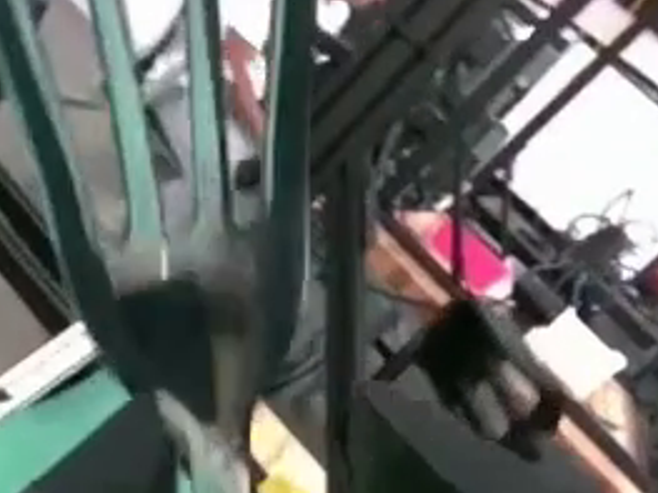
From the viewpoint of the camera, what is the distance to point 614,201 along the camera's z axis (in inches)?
134.21

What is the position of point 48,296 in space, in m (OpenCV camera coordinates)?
(-0.197, 0.035, 0.550)

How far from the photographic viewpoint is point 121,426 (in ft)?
0.281

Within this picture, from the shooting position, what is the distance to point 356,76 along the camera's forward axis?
471mm

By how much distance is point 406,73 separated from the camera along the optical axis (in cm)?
46.6

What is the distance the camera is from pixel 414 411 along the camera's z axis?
9.7 centimetres

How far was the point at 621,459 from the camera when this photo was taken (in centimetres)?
149.7

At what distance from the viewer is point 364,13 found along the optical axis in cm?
47.1

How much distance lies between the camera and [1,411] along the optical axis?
43.3cm

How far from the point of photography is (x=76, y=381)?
509 mm
